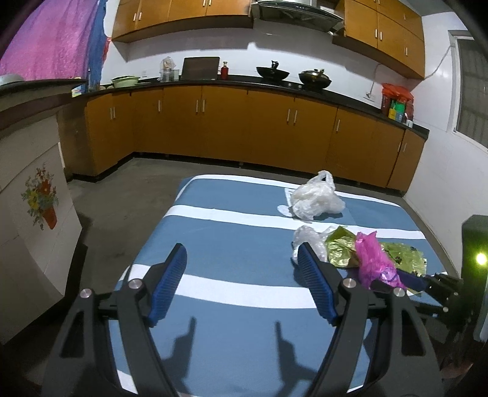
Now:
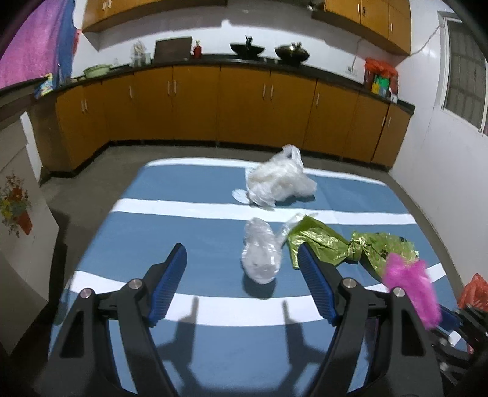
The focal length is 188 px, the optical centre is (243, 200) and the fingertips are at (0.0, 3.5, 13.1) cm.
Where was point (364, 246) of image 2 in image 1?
[382, 252]
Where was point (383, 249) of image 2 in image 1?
[397, 256]
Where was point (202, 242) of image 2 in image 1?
[255, 244]
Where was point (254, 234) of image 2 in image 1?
[303, 238]
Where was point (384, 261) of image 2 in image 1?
[398, 266]
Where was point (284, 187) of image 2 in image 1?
[320, 205]
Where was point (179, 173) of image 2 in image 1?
[227, 187]
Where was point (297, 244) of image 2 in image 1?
[332, 248]
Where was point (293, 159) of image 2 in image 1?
[327, 182]
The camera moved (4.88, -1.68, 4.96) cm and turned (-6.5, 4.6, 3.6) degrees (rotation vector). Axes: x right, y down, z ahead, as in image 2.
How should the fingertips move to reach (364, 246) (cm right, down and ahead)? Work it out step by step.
In image 1: (382, 252)
Lens distortion: too large to triangulate
Depth ≈ 18.7 cm
Right of the camera ≈ 14.6 cm
Down from the camera ≈ 5.6 cm
Offset = (right, down, depth) − fingertips = (14.6, 5.6, 18.7) − (0.0, 3.5, 13.1) = (14.6, 2.1, 5.6) cm
If I closed now, would that point be between the fingertips? no
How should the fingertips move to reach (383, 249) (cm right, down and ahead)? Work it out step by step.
In image 1: (397, 256)
Lens distortion: too large to triangulate
Depth ≈ 19.4 cm
Right of the camera ≈ 18.9 cm
Down from the camera ≈ 6.7 cm
Offset = (right, down, depth) − fingertips = (18.9, 6.7, 19.4) − (0.0, 3.5, 13.1) = (18.9, 3.2, 6.3) cm
If I closed now, would that point be between the fingertips? no
